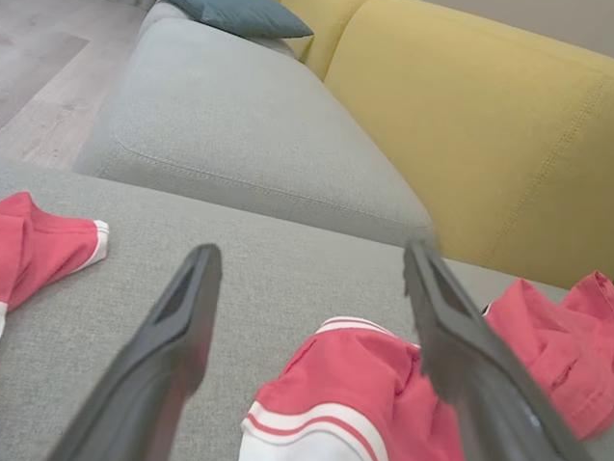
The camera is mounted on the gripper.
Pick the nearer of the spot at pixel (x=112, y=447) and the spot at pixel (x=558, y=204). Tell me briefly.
Looks like the spot at pixel (x=112, y=447).

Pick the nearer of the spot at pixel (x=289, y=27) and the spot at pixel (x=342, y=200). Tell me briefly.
Looks like the spot at pixel (x=342, y=200).

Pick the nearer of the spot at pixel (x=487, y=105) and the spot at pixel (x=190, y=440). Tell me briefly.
Looks like the spot at pixel (x=190, y=440).

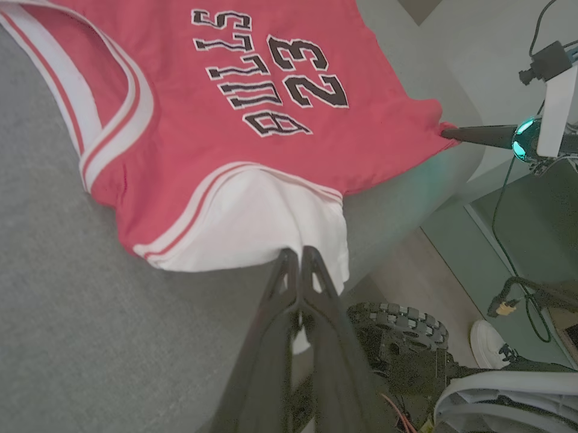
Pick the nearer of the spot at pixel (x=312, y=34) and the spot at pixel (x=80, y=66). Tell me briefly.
Looks like the spot at pixel (x=80, y=66).

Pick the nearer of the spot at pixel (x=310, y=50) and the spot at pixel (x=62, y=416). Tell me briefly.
Looks like the spot at pixel (x=62, y=416).

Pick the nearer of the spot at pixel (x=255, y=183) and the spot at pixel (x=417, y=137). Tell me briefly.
Looks like the spot at pixel (x=255, y=183).

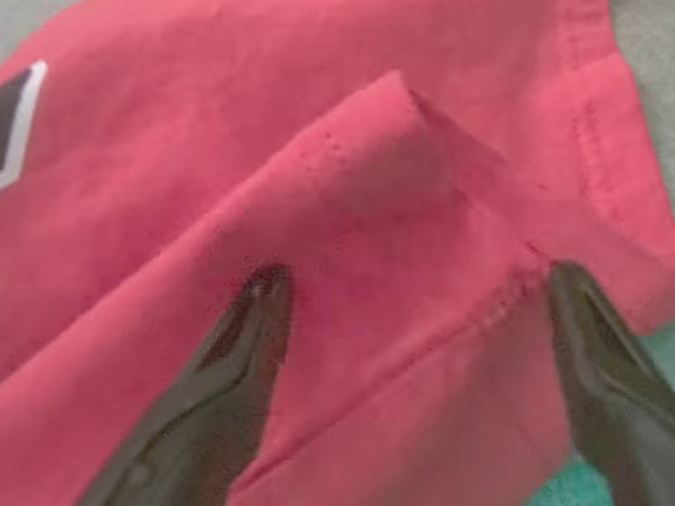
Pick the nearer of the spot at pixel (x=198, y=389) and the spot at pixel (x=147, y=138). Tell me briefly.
Looks like the spot at pixel (x=198, y=389).

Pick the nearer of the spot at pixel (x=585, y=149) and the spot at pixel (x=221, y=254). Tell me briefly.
Looks like the spot at pixel (x=221, y=254).

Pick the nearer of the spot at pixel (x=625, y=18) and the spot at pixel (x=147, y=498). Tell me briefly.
Looks like the spot at pixel (x=147, y=498).

